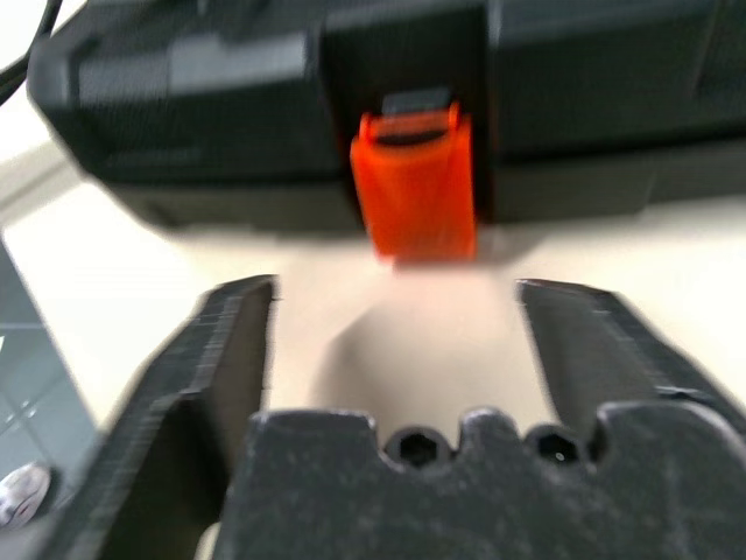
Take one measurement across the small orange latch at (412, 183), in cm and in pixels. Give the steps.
Physical size ≈ 2.7 cm
Endpoints: (357, 186), (471, 181)
Size in pixels = √((471 − 357)² + (186 − 181)²) = 114 px
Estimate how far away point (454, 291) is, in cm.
12.4
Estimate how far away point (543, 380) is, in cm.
9.8
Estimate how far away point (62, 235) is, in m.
0.189
